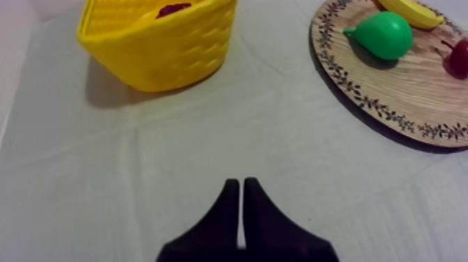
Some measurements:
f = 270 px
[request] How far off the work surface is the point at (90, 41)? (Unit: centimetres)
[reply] Its height is 11.3 centimetres.
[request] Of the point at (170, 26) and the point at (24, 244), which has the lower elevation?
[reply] It's the point at (24, 244).
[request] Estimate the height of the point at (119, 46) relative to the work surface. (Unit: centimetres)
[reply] Its height is 10.0 centimetres.
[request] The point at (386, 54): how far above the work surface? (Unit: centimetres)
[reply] It's 2.7 centimetres up.
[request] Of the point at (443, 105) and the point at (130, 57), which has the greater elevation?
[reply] It's the point at (130, 57).
